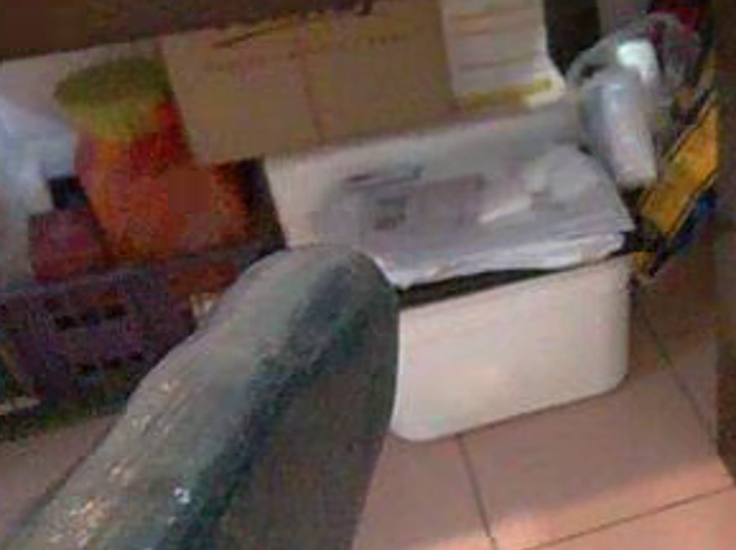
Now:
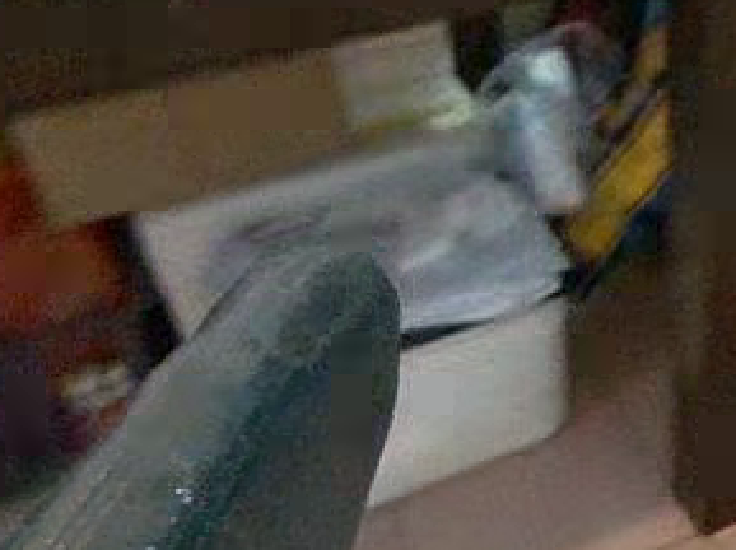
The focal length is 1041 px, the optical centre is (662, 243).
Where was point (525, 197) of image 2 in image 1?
[603, 169]
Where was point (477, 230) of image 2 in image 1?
[554, 191]
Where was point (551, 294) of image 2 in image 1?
[614, 252]
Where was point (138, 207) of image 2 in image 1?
[266, 151]
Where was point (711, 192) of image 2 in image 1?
out of view
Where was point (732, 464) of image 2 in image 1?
out of view
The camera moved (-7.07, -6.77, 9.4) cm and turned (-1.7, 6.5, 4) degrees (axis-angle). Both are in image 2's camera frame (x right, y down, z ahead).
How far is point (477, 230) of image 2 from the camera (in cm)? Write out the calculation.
Same point in image 1: (554, 191)
Lens distortion: small
Corrected for the turn = (554, 191) rotated by (1.7, -6.5, -4) degrees = (428, 171)
Shift in y = 171 - 230 = -59 px
Pixels from centre = 171 - 243 = -72 px
Depth = (focal length * move down - pixels from centre * move ahead) / shift = (1041 * (-6.77) - (-72) * 9.4) / (-59) = (-7047.57 - (-676.8)) / (-59) = -6370.77 / (-59) = 108.0 cm
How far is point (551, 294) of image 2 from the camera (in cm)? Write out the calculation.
Same point in image 1: (614, 252)
Lens distortion: small
Corrected for the turn = (614, 252) rotated by (1.7, -6.5, -4) degrees = (494, 229)
Shift in y = 229 - 294 = -65 px
Pixels from centre = 229 - 243 = -14 px
Depth = (focal length * move down - pixels from centre * move ahead) / shift = (1041 * (-6.77) - (-14) * 9.4) / (-65) = (-7047.57 - (-131.6)) / (-65) = -6915.97 / (-65) = 106.4 cm
